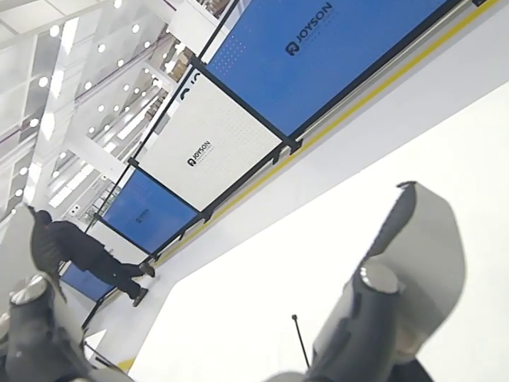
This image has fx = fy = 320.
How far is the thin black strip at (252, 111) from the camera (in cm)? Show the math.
Real span ≈ 107.5 cm
Edge pixels: (191, 58), (291, 145)
Span in the image = sqrt((291 - 191)^2 + (145 - 58)^2) = 133 px
Depth = focal length * real span / span in the image = 320 * 107.5 / 133 = 258.6 cm
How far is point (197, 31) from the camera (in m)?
5.08
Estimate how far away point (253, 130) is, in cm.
274.1
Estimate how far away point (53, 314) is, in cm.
7.7
